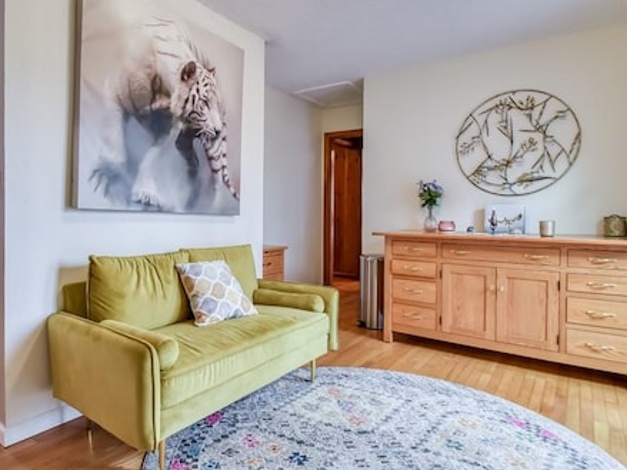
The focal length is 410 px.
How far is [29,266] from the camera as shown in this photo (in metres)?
1.74

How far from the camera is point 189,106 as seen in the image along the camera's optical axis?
2453mm

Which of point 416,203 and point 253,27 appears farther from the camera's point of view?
point 416,203

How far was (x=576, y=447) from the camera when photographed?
202 cm

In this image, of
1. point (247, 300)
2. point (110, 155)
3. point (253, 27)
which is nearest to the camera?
point (110, 155)

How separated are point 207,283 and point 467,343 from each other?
6.63ft

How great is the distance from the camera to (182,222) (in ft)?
8.51

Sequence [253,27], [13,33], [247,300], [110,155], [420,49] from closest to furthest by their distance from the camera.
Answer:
[13,33]
[110,155]
[247,300]
[253,27]
[420,49]

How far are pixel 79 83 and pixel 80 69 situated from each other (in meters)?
0.07

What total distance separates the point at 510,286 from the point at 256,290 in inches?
69.0

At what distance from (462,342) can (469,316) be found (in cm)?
20

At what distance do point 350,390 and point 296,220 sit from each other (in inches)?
109

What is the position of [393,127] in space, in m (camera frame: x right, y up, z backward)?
(0.75, 1.04, -4.01)

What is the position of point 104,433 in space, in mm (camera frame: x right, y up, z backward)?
(-998, -943, -1878)

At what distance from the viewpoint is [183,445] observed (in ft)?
5.91

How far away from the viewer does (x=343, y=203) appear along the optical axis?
6.32 meters

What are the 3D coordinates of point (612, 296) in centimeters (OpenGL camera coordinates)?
(179, -36, -276)

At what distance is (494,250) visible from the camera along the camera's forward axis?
3.06 meters

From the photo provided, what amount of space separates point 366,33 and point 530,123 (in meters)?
1.49

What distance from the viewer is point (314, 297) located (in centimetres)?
256

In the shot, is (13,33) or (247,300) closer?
(13,33)

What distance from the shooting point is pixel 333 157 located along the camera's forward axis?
5835 mm

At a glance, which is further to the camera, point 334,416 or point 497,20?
point 497,20
